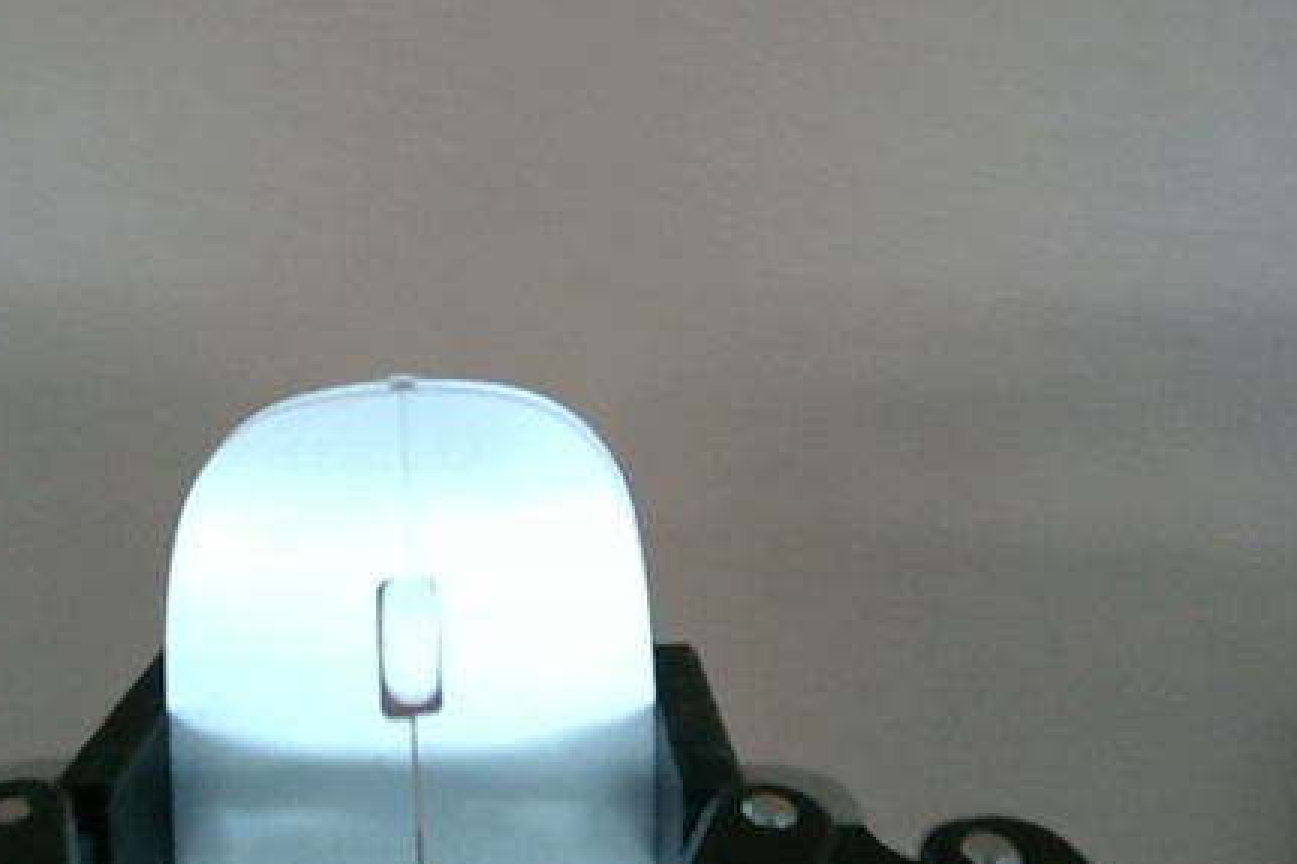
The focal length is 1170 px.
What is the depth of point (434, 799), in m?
0.129
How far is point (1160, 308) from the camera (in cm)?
28.4
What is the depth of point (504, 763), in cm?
13.0
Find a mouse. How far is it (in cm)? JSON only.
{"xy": [413, 687], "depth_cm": 12.9}
